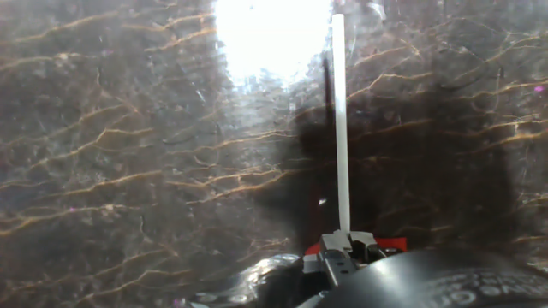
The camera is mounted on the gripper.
Query: Looking at this photo, what's the depth of point (511, 149) in inches? Roughly is fine. Leave out the unit.
Result: 14
Query: Does point (499, 176) sit beyond the 7 inches mark from the camera? Return a boolean.
Result: True
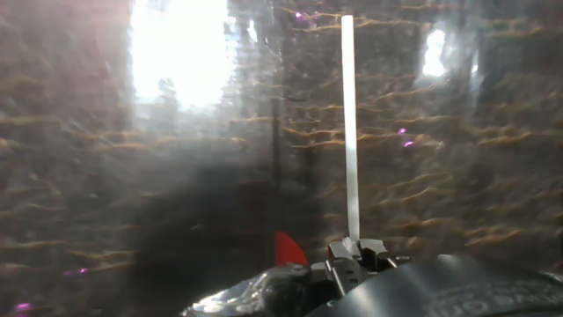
Query: Looking at this photo, what's the depth of point (113, 159) in inches? Roughly is fine. Leave out the unit.
Result: 19
Query: Does point (208, 115) sit beyond the 10 inches mark from the camera? Return a boolean.
Result: True
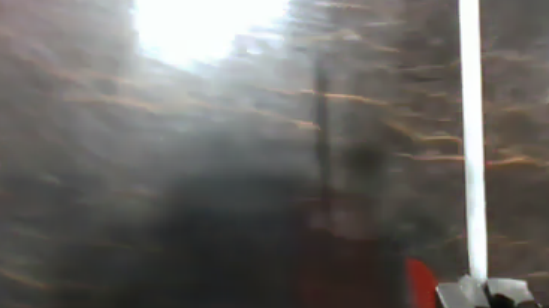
Query: Looking at this photo, what's the depth of point (518, 147) in inches? Roughly is fine. Leave out the unit.
Result: 19
Query: Does point (425, 32) sit beyond the 40 inches mark from the camera? Return a boolean.
Result: False
